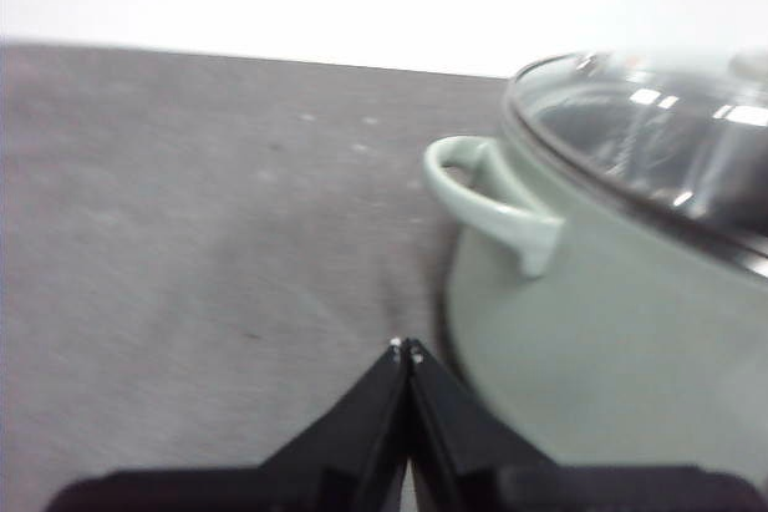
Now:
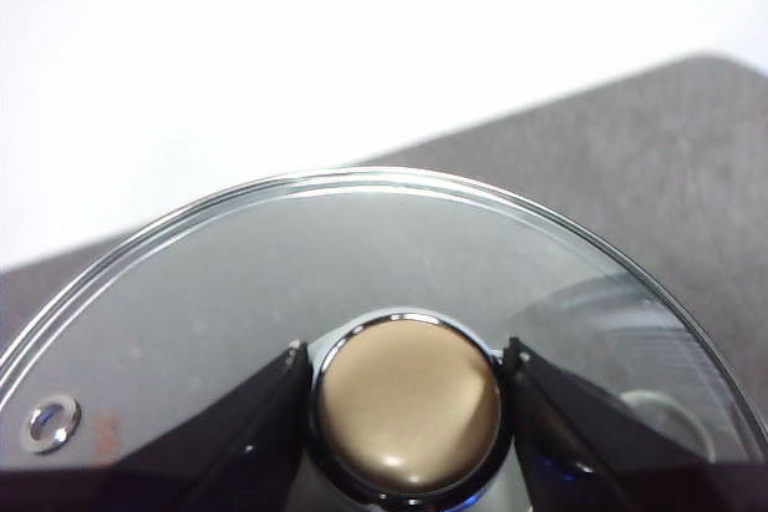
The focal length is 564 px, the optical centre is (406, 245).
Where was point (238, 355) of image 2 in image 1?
out of view
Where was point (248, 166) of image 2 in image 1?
[445, 24]
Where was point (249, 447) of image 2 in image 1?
on the gripper
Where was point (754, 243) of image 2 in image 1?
out of view
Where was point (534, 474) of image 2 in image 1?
on the gripper
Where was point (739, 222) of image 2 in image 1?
out of view
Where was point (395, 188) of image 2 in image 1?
out of view
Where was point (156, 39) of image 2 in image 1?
out of view
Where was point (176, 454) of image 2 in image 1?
on the gripper
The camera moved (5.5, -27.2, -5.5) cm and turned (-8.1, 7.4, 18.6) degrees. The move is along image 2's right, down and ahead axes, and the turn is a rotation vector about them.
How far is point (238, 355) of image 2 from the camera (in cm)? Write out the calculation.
In image 1: out of view, so can't triangulate
Depth: about 18.0 cm
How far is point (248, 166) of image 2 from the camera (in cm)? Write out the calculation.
In image 1: (445, 24)
Lens distortion: small
Corrected for the turn = (445, 24) rotated by (8.1, -7.4, -18.6) degrees = (282, -64)
Disparity in y = -64 - 166 = -230 px
Pixels from centre = -64 - 245 = -309 px
Depth = (focal length * move down - pixels from centre * move ahead) / disparity = (564 * (-27.2) - (-309) * (-5.5)) / (-230) = (-15340.8 - 1699.5) / (-230) = -17040.3 / (-230) = 74.1 cm
